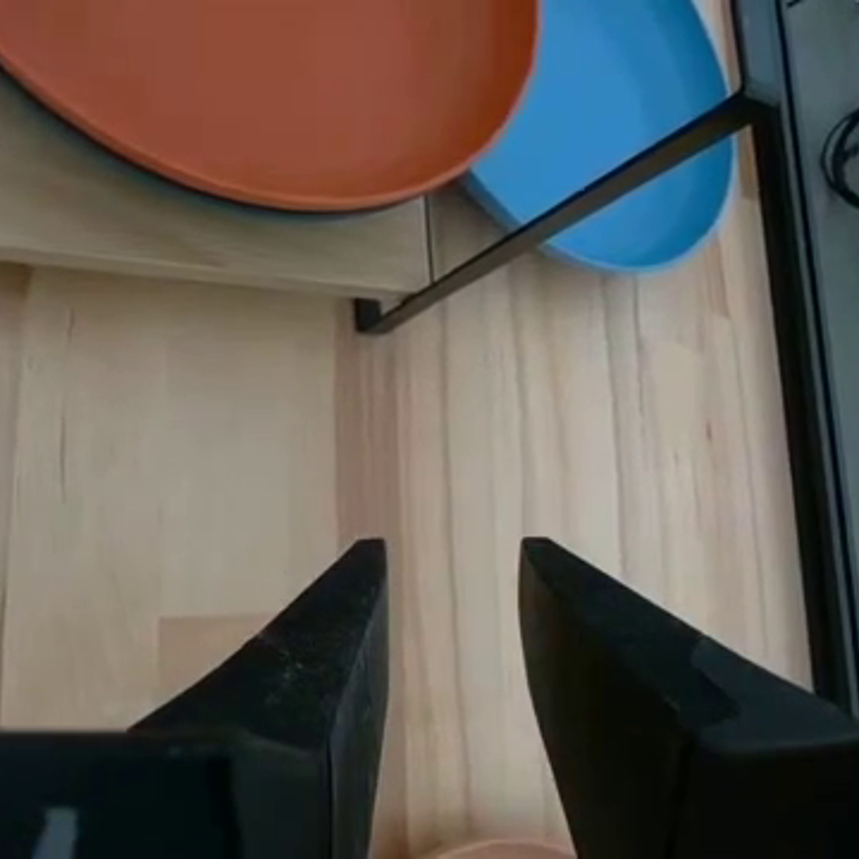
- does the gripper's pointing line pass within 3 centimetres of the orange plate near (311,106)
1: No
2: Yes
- 1
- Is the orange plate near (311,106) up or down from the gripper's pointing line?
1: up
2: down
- 1
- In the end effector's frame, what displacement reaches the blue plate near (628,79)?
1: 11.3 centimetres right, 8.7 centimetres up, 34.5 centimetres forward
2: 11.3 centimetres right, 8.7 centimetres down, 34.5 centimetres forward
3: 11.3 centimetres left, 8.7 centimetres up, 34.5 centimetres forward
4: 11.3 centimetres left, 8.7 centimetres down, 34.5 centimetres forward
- 1
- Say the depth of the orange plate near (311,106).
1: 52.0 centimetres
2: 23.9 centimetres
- 2
